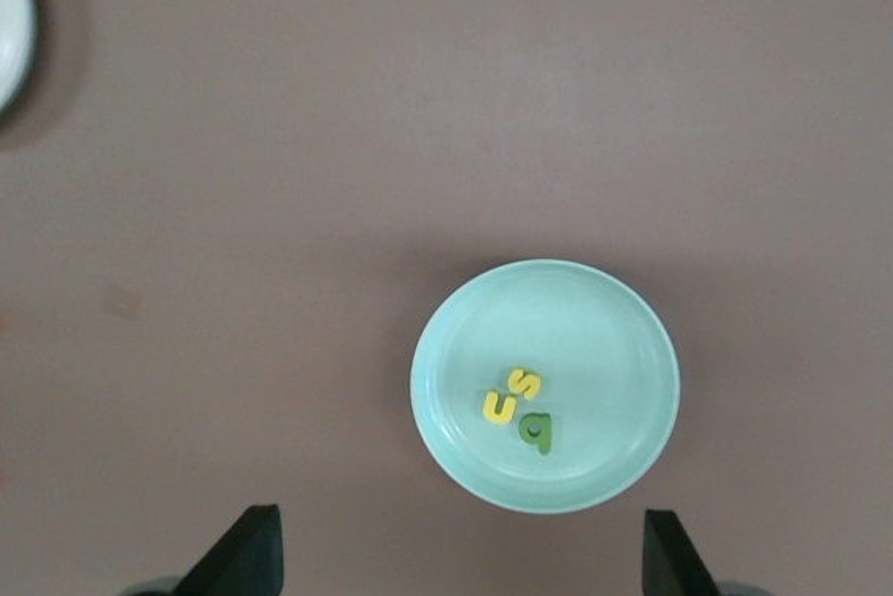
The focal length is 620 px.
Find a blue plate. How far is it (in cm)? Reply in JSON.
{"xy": [545, 387], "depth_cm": 47.1}
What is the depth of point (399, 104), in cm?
43.5
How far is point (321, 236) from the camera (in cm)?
45.7
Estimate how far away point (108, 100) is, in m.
0.444
